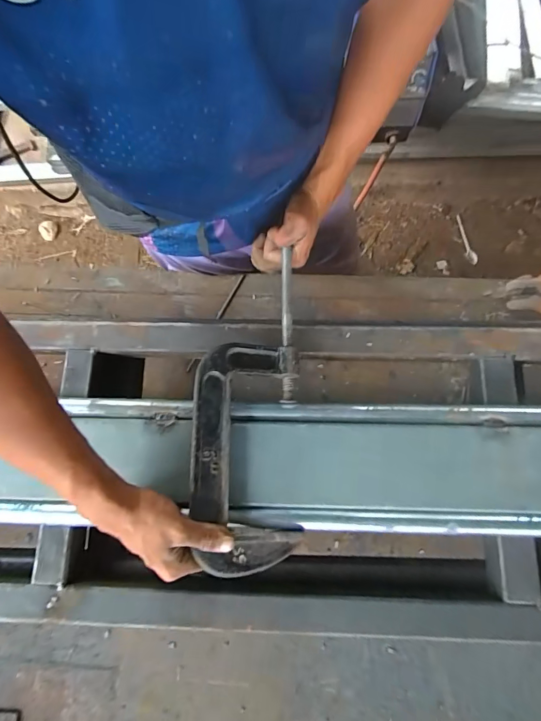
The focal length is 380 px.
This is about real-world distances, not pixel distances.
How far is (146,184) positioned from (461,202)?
1.461 metres

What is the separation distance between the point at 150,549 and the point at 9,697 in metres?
0.408

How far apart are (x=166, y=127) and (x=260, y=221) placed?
269 mm

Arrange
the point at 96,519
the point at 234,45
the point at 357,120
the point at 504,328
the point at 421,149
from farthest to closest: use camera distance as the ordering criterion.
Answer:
1. the point at 421,149
2. the point at 504,328
3. the point at 357,120
4. the point at 96,519
5. the point at 234,45

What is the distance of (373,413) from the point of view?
429mm

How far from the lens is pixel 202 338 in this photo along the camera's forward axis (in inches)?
19.05

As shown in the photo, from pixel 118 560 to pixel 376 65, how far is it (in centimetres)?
61.4

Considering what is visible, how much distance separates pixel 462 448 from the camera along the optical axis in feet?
1.358

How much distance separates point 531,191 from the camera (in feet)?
4.493

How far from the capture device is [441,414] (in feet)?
1.394

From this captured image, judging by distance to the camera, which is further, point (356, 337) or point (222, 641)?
point (222, 641)

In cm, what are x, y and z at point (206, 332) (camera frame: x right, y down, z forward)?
(-8.2, -3.6, 48.5)

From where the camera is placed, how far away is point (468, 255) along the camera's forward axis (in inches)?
55.96

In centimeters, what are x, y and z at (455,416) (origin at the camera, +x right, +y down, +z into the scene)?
(21.0, 6.4, 42.9)

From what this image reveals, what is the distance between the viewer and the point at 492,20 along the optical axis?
1051 mm

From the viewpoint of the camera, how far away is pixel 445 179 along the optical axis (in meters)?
1.314

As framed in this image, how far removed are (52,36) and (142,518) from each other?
34.2cm

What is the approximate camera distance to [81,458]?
1.069ft

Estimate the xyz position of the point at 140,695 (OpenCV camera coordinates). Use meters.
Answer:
(-0.177, 0.456, 0.513)

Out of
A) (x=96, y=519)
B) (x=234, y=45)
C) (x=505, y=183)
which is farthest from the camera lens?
(x=505, y=183)

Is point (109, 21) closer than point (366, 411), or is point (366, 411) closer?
point (109, 21)

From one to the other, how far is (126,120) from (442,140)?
3.859 ft

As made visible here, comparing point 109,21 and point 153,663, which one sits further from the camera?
point 153,663
